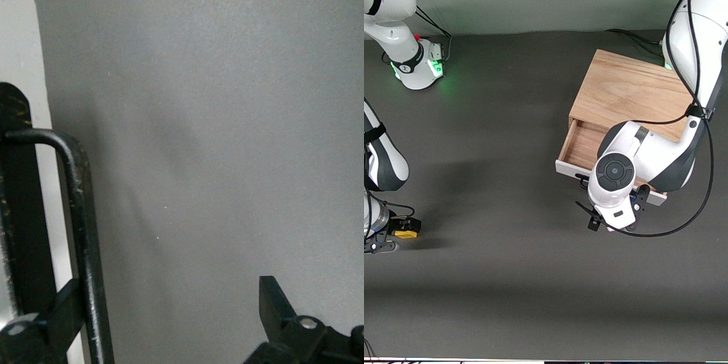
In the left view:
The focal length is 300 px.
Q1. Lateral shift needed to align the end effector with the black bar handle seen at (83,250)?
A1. left 0.039 metres

